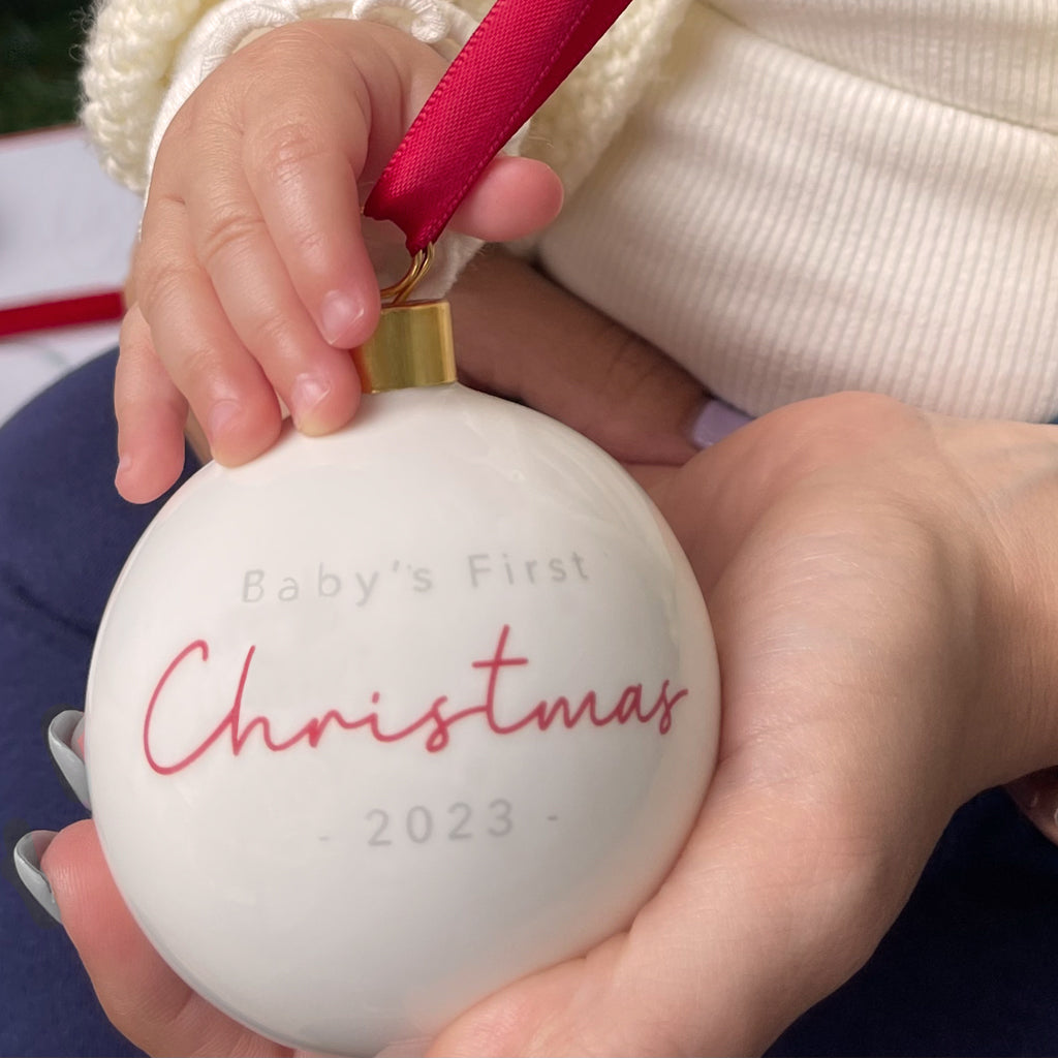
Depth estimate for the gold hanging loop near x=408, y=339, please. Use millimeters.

Around 214 mm

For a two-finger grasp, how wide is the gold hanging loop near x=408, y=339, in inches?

Around 0.4 in

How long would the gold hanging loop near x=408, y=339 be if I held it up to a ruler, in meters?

Around 0.018 m

